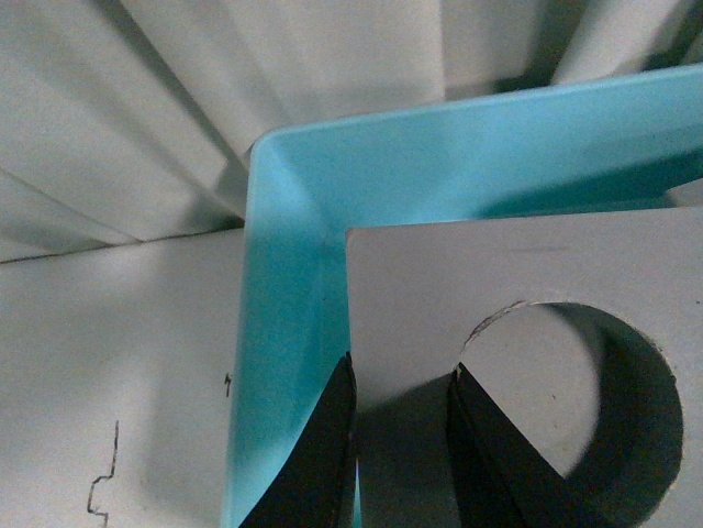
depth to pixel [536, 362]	11 cm
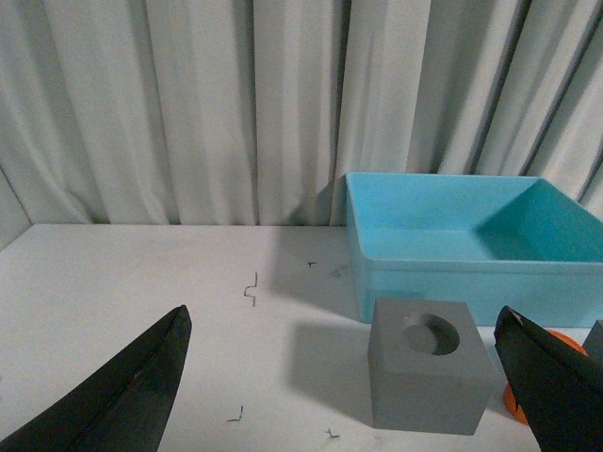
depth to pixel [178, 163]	57 cm
